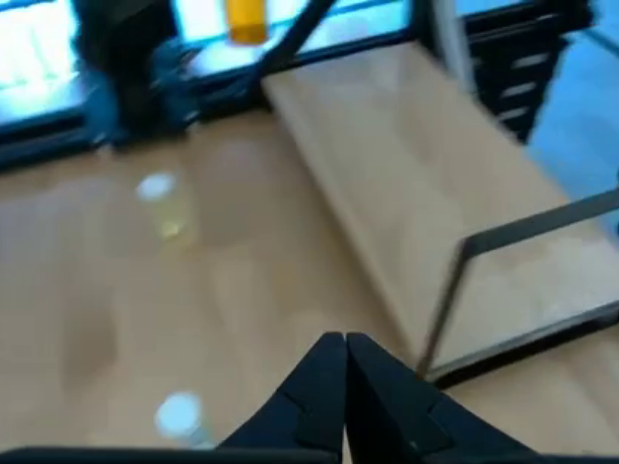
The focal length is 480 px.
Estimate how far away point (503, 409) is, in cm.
35.6
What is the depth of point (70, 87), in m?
0.639
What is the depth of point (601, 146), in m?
1.785
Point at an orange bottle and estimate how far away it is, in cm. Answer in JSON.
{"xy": [247, 24], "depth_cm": 39.5}
